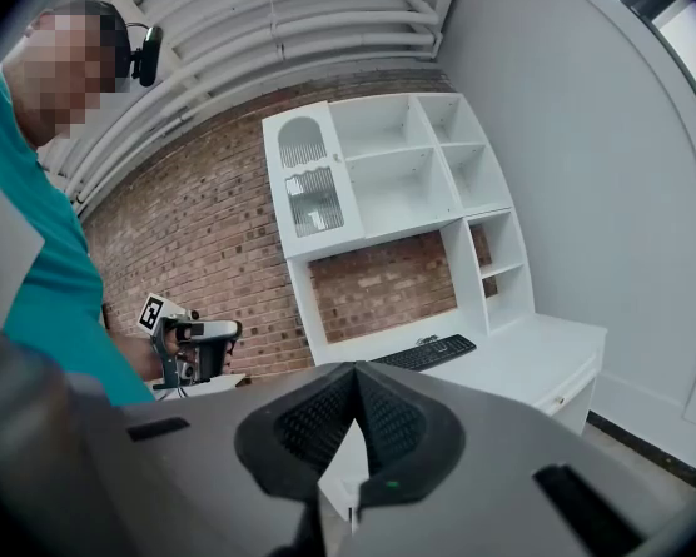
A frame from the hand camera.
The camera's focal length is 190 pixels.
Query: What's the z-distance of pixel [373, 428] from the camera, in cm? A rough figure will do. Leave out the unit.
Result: 9
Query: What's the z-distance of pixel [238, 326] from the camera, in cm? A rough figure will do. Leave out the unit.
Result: 28
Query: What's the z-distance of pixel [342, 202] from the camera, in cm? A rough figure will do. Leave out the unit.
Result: 65
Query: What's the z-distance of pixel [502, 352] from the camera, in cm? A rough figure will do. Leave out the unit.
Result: 54
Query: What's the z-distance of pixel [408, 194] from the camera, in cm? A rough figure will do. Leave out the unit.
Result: 90
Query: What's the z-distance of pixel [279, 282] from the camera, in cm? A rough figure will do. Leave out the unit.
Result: 100
